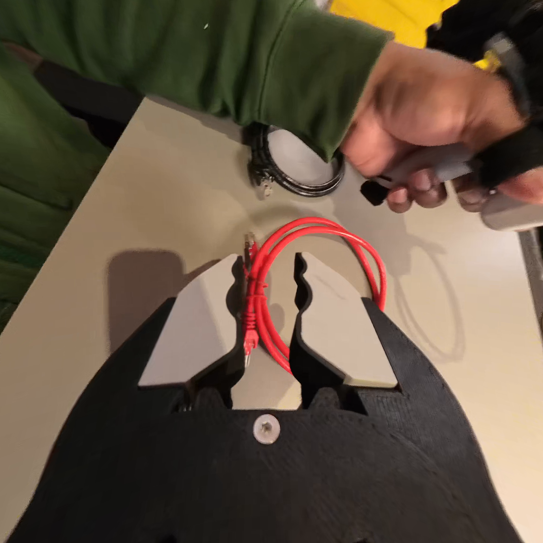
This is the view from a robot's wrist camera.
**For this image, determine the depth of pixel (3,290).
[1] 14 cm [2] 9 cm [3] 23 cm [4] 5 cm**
[1]

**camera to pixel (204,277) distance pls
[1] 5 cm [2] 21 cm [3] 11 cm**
[3]

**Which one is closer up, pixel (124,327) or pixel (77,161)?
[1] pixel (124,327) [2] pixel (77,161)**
[1]

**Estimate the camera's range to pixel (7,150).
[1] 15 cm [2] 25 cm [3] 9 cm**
[1]

